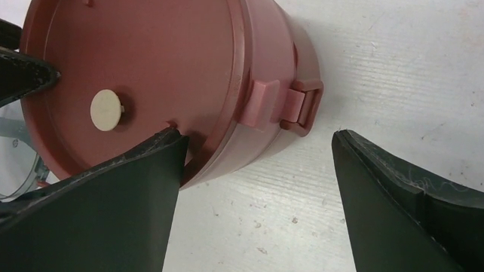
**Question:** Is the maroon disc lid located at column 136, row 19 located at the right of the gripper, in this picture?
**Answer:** No

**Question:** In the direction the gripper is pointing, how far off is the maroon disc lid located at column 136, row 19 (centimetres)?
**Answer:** About 5.6 centimetres along the axis.

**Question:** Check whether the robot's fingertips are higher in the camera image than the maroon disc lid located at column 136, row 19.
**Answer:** No.

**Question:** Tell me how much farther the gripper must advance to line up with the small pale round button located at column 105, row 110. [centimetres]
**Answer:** Something like 1.6 centimetres.

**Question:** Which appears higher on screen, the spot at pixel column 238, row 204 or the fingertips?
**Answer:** In the picture, the fingertips appear higher than the spot at pixel column 238, row 204.

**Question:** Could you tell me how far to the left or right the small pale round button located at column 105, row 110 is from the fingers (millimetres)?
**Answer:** Probably 76 millimetres to the left.

